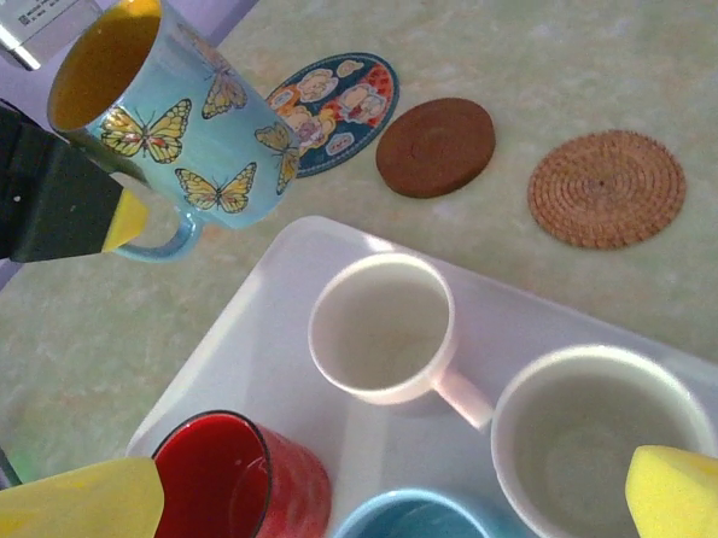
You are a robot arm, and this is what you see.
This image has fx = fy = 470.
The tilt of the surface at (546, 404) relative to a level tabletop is 86 deg.
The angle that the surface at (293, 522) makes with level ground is 87 deg.
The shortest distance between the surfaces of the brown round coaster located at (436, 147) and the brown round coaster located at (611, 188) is 42 millimeters.
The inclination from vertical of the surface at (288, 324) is 89 deg.
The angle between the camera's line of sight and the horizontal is 51 deg.
